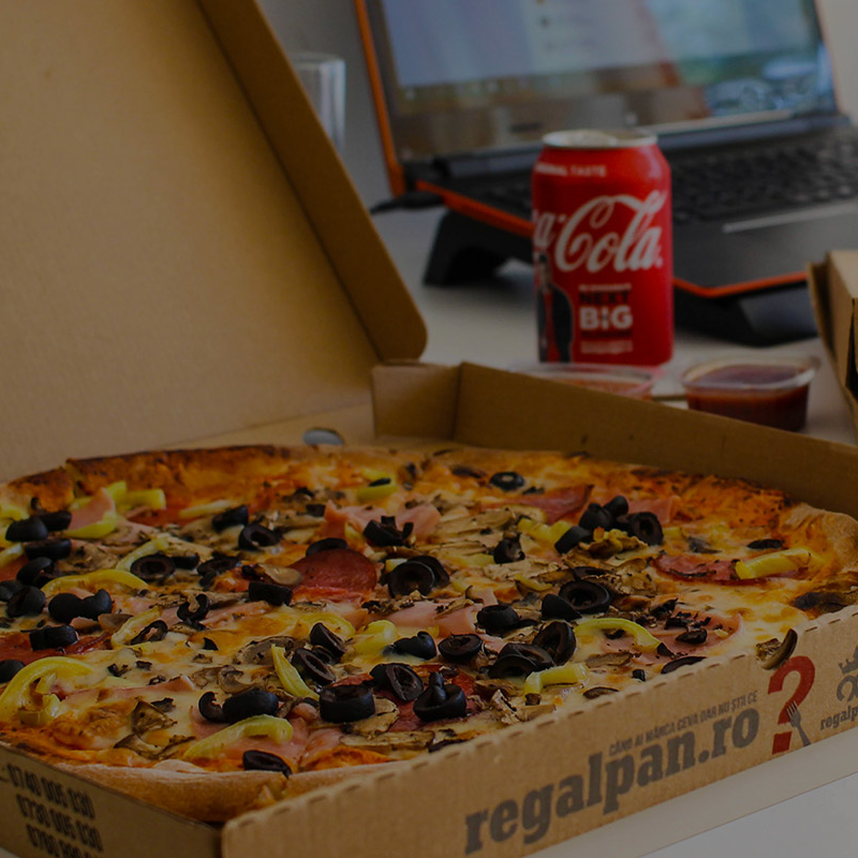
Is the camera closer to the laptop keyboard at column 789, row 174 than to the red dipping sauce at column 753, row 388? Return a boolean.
False

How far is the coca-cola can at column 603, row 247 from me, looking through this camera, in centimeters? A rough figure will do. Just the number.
99

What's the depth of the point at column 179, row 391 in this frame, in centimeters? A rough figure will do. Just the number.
95

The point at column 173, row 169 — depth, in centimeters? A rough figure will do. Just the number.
99

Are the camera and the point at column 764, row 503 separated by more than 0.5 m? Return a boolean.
True

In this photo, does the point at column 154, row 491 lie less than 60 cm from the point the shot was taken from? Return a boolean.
False

